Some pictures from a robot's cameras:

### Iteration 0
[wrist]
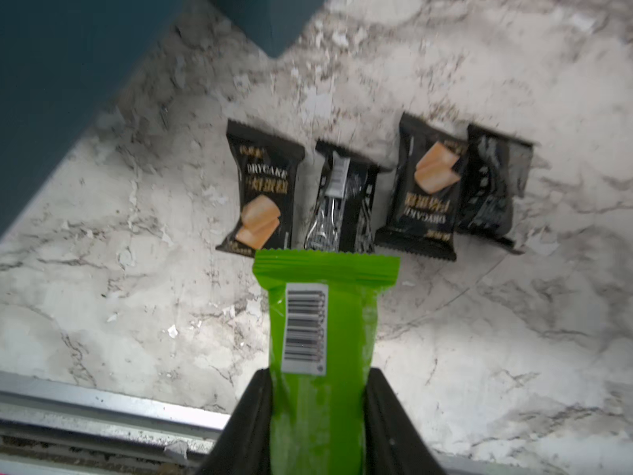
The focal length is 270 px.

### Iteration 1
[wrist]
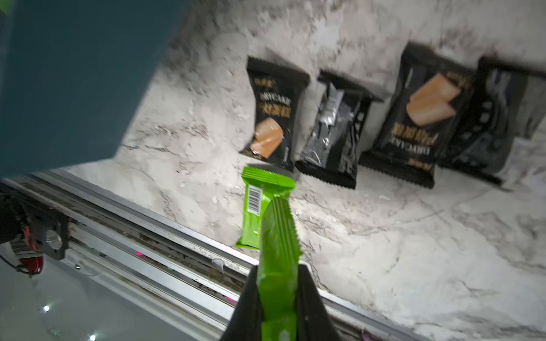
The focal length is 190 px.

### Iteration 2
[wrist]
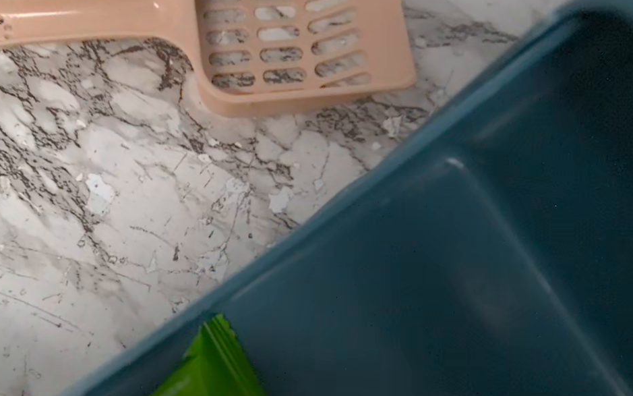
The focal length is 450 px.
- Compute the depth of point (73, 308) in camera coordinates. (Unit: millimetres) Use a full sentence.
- In camera coordinates, point (73, 308) has a depth of 167 millimetres.
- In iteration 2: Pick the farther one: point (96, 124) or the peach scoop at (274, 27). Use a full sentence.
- Of point (96, 124) and the peach scoop at (274, 27), the more remote from the camera is the peach scoop at (274, 27).
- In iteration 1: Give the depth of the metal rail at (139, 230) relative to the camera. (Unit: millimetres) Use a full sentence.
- The depth of the metal rail at (139, 230) is 280 millimetres.
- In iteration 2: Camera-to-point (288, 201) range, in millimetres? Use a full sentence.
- Point (288, 201) has a depth from the camera of 213 millimetres.
